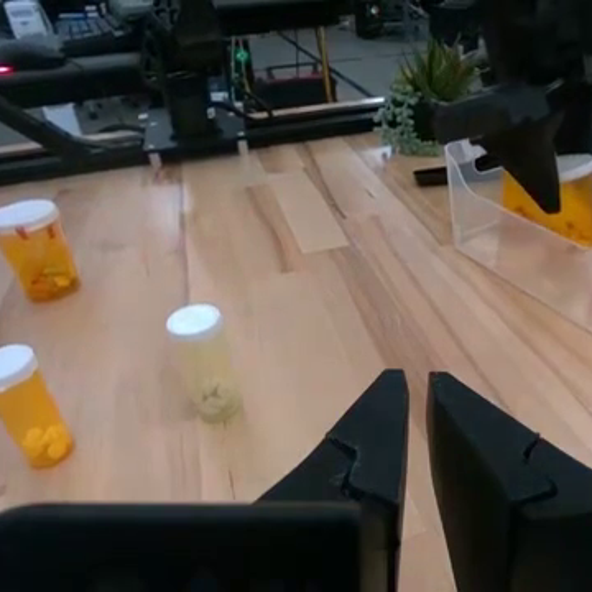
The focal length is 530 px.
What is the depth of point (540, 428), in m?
0.28
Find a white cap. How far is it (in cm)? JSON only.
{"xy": [7, 364], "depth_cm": 24.7}
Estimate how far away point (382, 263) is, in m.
0.44
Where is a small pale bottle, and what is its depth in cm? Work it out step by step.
Pixel: (194, 323)
Opposite edges: (179, 369), (228, 358)
Apparent size = √((228 - 179)² + (369 - 358)²) = 50 px
Real size ≈ 2.6 cm
Distance from the camera = focal length × real size / apparent size = 530 × 2.6 / 50 = 27.6 cm
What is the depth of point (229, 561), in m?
0.04
